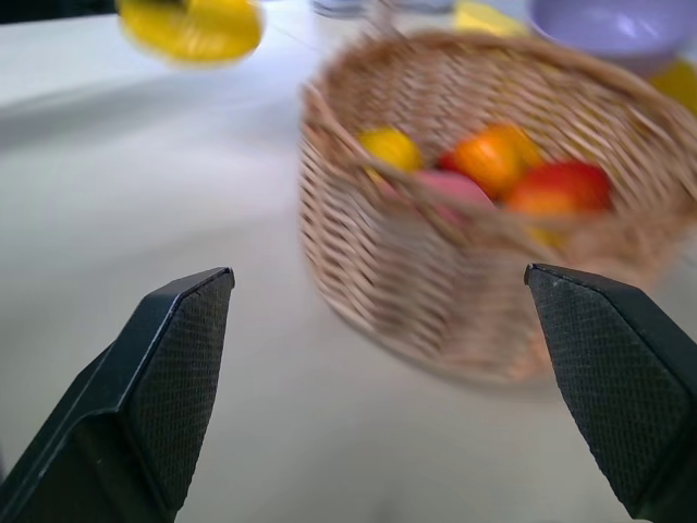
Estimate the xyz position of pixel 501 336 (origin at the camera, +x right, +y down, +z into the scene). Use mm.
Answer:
(67, 32, 181)

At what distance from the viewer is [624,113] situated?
239 millimetres

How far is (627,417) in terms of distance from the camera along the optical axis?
6.8 centimetres

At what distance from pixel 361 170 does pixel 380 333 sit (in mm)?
85

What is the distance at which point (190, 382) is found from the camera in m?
0.07

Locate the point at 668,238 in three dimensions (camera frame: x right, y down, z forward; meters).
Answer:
(0.121, -0.009, 0.158)

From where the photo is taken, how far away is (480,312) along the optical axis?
0.566 feet

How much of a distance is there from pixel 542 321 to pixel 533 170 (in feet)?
0.61

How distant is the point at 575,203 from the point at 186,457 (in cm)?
23.0

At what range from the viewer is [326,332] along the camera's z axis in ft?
0.72

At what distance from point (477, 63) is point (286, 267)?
185 millimetres

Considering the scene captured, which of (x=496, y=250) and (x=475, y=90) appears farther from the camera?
(x=475, y=90)

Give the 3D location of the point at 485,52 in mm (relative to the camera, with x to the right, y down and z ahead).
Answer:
(92, -135, 277)

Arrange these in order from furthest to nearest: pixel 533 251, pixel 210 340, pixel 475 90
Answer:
pixel 475 90
pixel 533 251
pixel 210 340

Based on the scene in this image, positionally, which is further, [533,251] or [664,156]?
[664,156]

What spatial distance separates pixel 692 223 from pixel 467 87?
0.18 meters

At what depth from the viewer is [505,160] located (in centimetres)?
26.8

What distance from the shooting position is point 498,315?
6.78 inches

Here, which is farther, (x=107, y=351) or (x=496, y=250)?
(x=496, y=250)

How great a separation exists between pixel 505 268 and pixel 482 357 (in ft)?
0.19

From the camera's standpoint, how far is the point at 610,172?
0.25m

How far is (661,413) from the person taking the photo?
0.06m

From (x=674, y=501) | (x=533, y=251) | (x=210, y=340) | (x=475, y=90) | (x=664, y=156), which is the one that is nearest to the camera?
(x=674, y=501)
